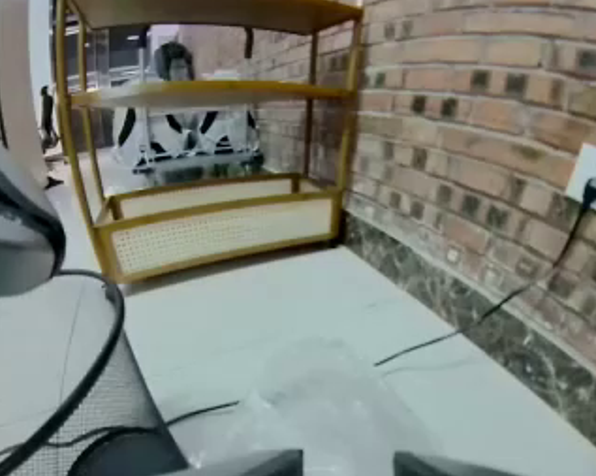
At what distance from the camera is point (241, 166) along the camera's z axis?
5.358 feet

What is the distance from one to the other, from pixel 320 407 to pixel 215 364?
0.675 feet

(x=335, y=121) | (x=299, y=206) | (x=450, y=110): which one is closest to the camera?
(x=450, y=110)

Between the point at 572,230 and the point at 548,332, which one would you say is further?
the point at 548,332

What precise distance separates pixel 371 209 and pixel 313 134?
40.6 centimetres

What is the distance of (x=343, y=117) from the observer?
869 mm

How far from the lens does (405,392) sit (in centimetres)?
40.0

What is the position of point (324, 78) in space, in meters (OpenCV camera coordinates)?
(0.073, -0.532, 0.938)

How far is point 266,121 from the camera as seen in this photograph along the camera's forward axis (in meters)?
1.437

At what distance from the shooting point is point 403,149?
2.197 ft

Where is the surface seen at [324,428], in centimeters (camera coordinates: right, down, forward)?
(3.1, 27.1, 34.8)

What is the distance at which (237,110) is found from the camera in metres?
1.441

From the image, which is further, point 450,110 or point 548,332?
point 450,110

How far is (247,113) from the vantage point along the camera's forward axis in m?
1.473

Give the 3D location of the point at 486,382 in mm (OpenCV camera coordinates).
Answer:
(346, 252, 404)

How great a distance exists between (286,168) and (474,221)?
0.911m

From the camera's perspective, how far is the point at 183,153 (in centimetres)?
141.7

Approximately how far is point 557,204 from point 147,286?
88.1cm

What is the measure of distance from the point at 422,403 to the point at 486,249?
323 millimetres

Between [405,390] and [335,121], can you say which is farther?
[335,121]

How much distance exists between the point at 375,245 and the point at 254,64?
1.253m

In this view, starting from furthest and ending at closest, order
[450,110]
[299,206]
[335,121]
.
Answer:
[335,121], [299,206], [450,110]

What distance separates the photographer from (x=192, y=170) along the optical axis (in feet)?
5.090
